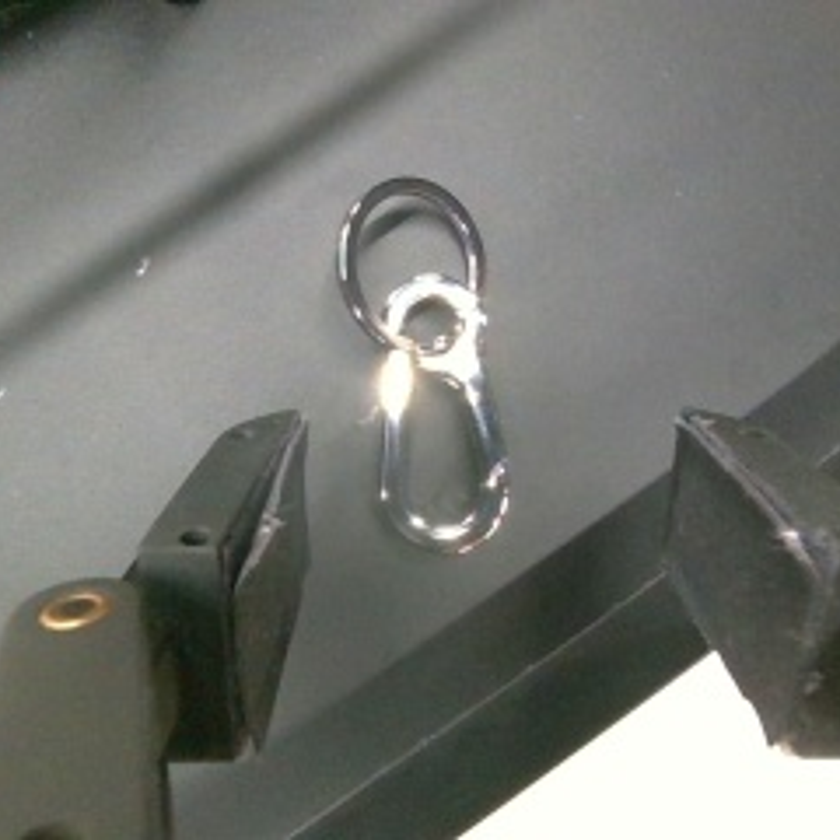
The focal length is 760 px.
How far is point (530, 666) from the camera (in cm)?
14.2
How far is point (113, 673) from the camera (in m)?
0.06
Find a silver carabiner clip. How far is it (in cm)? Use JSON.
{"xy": [449, 358], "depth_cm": 13.9}
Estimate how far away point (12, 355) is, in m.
0.13
